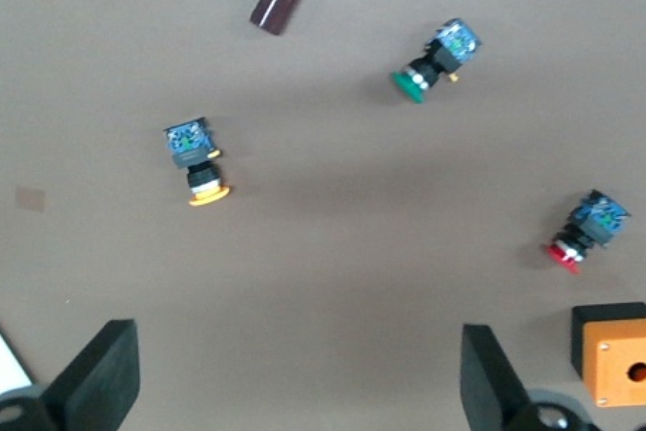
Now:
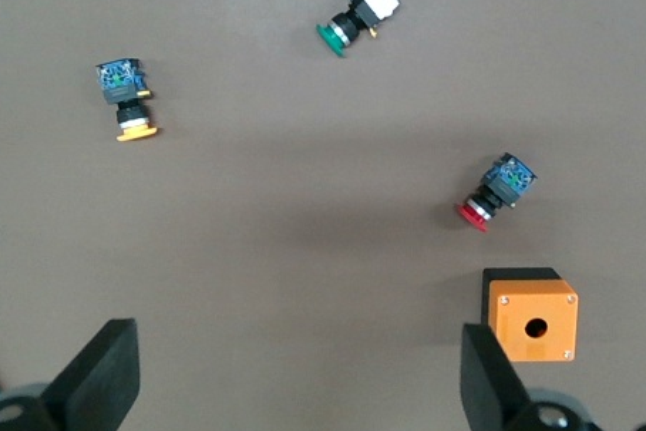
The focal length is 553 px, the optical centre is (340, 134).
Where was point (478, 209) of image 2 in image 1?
[568, 250]
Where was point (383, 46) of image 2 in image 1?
[463, 88]
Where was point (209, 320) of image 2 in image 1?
[292, 374]
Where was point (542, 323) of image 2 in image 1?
[645, 367]
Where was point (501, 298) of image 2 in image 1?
[601, 343]
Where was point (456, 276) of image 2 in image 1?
[544, 316]
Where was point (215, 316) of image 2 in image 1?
[297, 369]
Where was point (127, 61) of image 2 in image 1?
[195, 123]
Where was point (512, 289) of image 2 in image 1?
[611, 333]
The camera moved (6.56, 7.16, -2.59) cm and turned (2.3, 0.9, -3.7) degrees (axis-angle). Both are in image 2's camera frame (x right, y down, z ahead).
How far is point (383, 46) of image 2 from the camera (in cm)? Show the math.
Match in image 1: (463, 88)
Lens distortion: small
With the camera's turn undone = (463, 88) rotated by (-2.3, -0.9, 3.7) degrees = (456, 118)
Shift in x = 456 - 383 = 73 px
Pixels from centre = 456 - 340 = 116 px
Depth = (focal length * move right - pixels from centre * move ahead) / shift = (553 * 6.56 - 116 * (-2.59)) / 73 = (3627.68 - (-300.44)) / 73 = 3928.12 / 73 = 53.8 cm
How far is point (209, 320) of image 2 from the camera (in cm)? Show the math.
Match in image 1: (292, 374)
Lens distortion: small
With the camera's turn undone = (292, 374) rotated by (-2.3, -0.9, 3.7) degrees = (266, 397)
Shift in y = 397 - 320 = 77 px
Pixels from centre = 397 - 134 = 263 px
Depth = (focal length * move down - pixels from centre * move ahead) / shift = (553 * 7.16 - 263 * (-2.59)) / 77 = (3959.48 - (-681.17)) / 77 = 4640.65 / 77 = 60.3 cm
